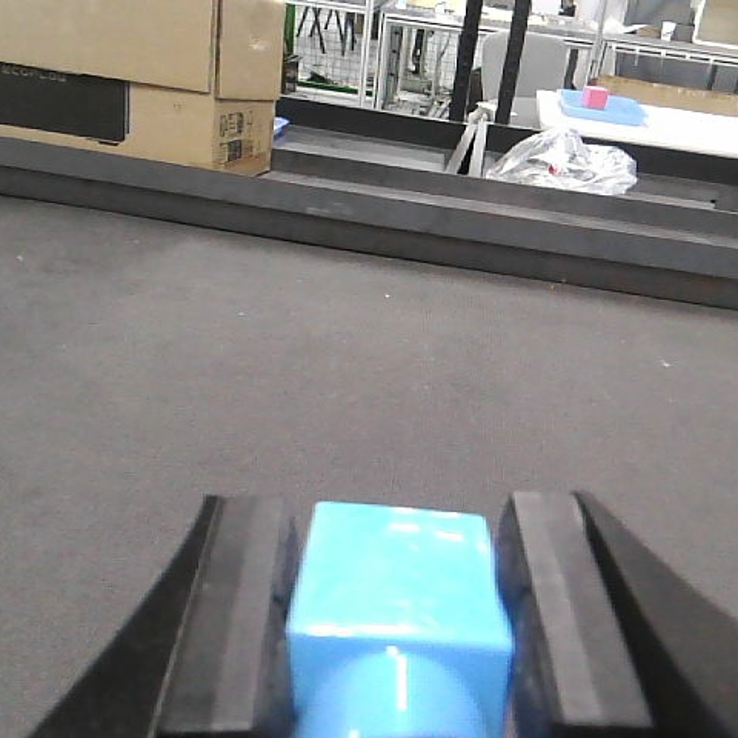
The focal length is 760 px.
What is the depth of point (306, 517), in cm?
52.2
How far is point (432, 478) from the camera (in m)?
0.575
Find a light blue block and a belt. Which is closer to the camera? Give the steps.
Light blue block: at (392, 591), depth ≈ 9.7 cm
Belt: at (366, 354), depth ≈ 72.8 cm
Comparison: 9.7 < 72.8
Answer: light blue block
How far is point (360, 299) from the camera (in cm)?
83.1
